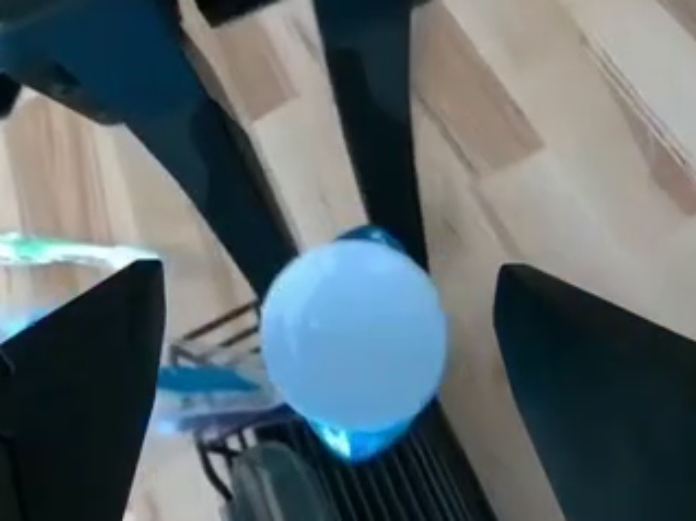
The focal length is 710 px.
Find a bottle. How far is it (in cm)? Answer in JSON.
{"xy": [355, 336], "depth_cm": 8.3}
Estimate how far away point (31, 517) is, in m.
0.062
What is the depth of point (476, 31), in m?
0.397
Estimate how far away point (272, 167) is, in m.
0.408
